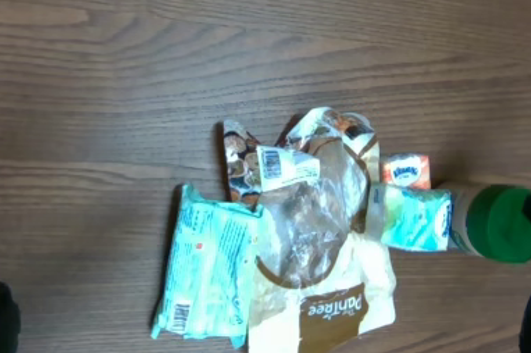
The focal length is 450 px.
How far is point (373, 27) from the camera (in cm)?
43.5
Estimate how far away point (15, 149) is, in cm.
34.5
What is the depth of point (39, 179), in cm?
35.0
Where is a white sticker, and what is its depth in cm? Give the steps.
Position in the image: (288, 168)
Opposite edges: (260, 168), (319, 168)
Size in pixels = 319 − 260 = 59 px
Physical size ≈ 4.9 cm
Distance = focal length × physical size ÷ size in pixels = 450 × 4.9 ÷ 59 = 37.4 cm
